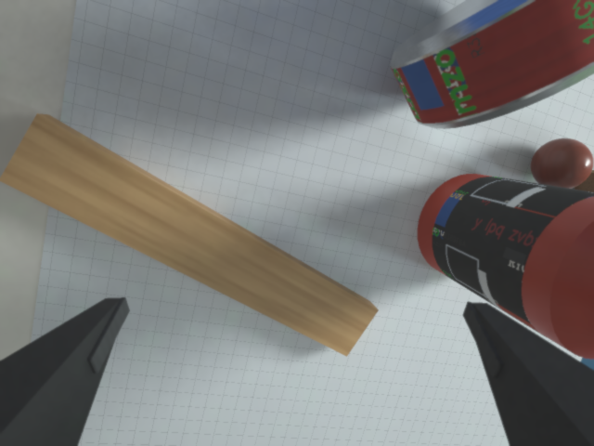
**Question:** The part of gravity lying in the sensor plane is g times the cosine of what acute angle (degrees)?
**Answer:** 71 deg

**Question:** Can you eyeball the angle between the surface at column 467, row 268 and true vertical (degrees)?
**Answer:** 0 deg

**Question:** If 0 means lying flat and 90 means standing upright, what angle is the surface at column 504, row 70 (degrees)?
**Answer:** 44 deg

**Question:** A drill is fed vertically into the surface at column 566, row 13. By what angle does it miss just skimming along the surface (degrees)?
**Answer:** 76 deg

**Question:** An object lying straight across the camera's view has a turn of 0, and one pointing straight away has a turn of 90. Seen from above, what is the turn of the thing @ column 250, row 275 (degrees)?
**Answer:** 34 deg

